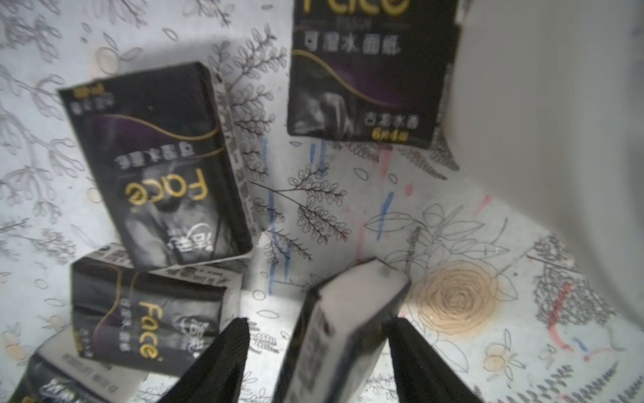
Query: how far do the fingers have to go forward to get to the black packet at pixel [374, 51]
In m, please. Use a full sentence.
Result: Looking down the gripper's axis, the fingertips are behind the black packet at pixel [374, 51] by 0.008 m.
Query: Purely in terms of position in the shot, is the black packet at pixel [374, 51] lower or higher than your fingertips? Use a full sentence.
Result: The black packet at pixel [374, 51] is higher in the shot.
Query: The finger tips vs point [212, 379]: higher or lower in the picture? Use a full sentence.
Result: The finger tips are higher in the picture.
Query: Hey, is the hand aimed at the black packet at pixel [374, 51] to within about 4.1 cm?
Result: no
